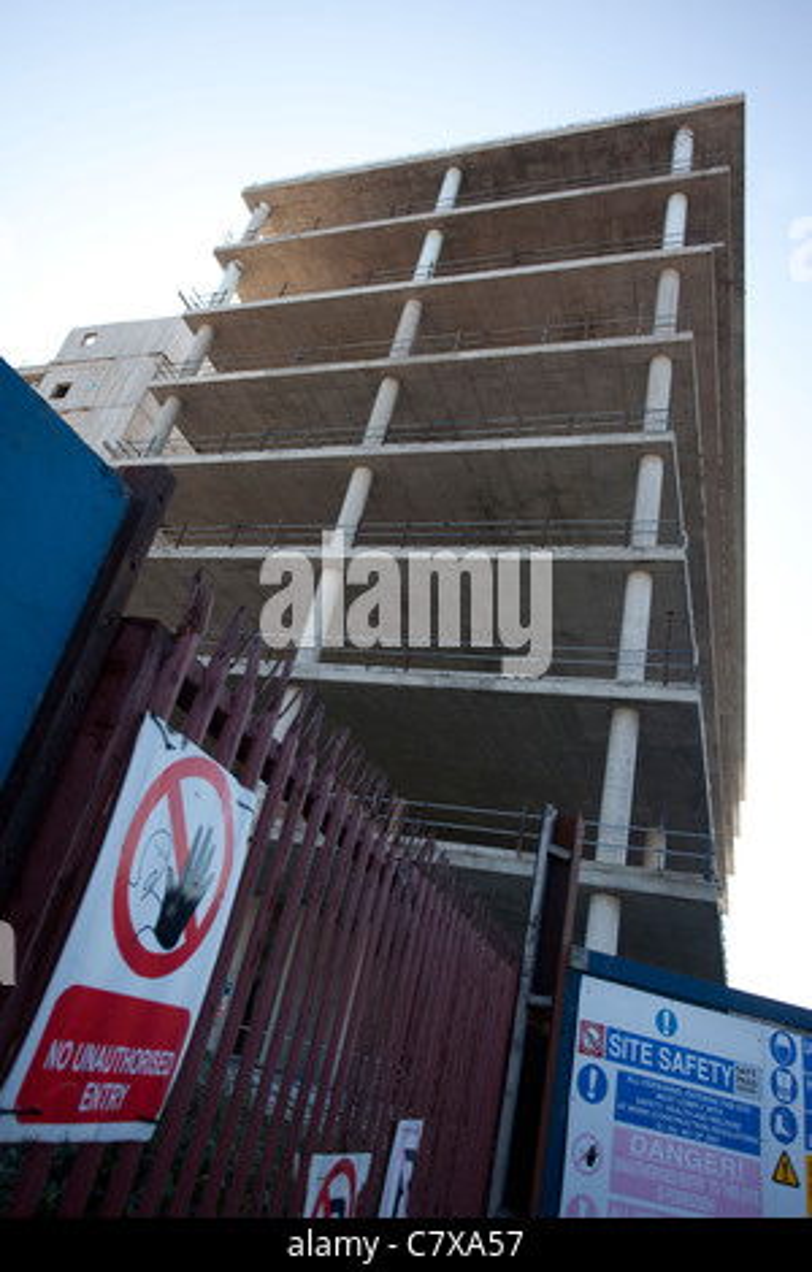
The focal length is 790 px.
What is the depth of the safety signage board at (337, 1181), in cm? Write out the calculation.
Edges: (306, 1185), (365, 1185)
Real size ≈ 21.9 cm
Size in pixels = 365 − 306 = 59 px
Distance from the camera = focal length × real size / size in pixels = 790 × 21.9 / 59 = 293.2 cm
